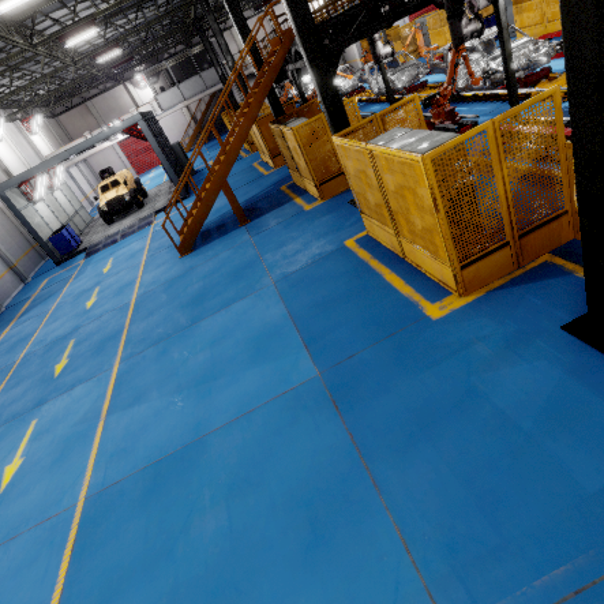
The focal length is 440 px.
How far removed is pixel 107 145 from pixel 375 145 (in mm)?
35882

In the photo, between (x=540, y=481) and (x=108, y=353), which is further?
(x=108, y=353)

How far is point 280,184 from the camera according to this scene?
1795 centimetres

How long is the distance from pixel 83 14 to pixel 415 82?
1633 centimetres

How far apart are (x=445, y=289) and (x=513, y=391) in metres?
2.54

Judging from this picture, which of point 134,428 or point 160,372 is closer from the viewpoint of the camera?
point 134,428

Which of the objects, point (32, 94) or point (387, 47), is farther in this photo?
point (32, 94)

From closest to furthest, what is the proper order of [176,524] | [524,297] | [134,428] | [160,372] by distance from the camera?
1. [176,524]
2. [524,297]
3. [134,428]
4. [160,372]

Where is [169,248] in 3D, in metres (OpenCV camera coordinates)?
(-4.99, -1.95, 16.95)

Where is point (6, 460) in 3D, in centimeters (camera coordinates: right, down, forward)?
(-579, 313, 857)

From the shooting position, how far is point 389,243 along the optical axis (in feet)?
29.5

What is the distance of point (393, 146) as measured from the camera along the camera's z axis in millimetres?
6822

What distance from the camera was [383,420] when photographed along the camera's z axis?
5.27m

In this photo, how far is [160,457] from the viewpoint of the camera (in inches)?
258

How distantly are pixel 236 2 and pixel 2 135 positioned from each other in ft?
73.4

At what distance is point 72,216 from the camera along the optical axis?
29560 millimetres

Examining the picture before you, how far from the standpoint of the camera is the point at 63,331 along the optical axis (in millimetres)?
13942

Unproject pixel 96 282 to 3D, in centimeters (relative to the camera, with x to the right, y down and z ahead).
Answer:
(-800, -68, 1744)

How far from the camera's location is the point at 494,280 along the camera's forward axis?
21.8ft

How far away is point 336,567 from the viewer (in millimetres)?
3983

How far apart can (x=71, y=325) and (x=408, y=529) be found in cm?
1323

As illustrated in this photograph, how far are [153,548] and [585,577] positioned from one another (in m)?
4.53

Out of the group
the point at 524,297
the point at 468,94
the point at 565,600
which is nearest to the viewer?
the point at 565,600
